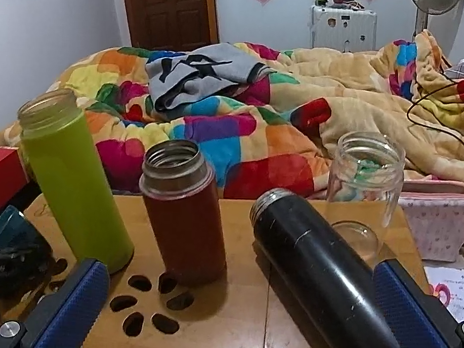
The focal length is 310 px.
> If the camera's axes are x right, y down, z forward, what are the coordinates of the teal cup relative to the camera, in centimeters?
(-23.7, 5.4, 25.7)
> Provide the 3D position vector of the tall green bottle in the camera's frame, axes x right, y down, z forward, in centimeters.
(-13.5, 0.3, 23.4)
